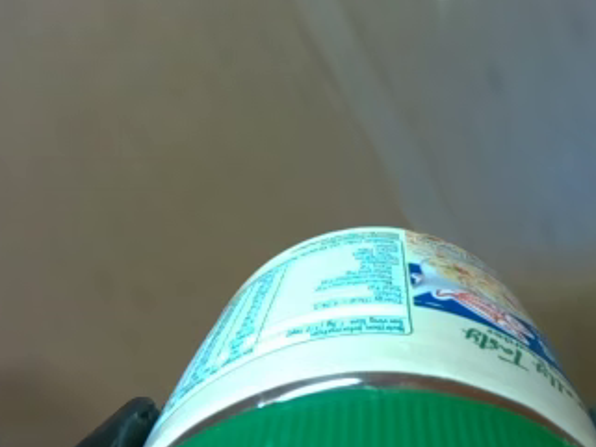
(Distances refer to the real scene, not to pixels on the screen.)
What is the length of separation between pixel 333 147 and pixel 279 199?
0.036m

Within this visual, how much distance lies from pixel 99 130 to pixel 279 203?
85mm

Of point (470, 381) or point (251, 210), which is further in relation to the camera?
point (251, 210)

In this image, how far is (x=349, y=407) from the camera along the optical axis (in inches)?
2.60

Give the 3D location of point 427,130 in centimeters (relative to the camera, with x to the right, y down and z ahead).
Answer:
(4.1, -2.9, 18.5)

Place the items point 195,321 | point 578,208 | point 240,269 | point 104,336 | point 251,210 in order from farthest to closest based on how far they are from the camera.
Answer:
point 104,336 > point 195,321 > point 240,269 > point 251,210 > point 578,208

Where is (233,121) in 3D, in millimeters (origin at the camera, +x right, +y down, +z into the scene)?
(-22, -37, 223)

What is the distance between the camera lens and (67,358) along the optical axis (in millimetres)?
394

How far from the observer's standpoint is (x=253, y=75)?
20.8 centimetres

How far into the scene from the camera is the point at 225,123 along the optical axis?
22.6 cm

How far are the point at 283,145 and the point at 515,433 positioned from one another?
0.164 m

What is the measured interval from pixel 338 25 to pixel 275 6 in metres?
0.022

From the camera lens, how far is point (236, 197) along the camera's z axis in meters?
0.243

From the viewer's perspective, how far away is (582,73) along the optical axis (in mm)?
152

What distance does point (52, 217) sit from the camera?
1.033 feet

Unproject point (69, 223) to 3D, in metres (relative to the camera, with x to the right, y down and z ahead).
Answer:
(-0.108, 0.000, 0.311)

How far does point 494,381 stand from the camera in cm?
7.1

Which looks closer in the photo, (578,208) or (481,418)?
(481,418)

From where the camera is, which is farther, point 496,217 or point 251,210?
point 251,210

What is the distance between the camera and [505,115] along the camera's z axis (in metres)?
0.169

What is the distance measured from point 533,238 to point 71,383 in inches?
12.87

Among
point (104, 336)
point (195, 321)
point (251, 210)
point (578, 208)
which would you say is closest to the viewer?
point (578, 208)

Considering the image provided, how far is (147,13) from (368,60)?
3.27 inches
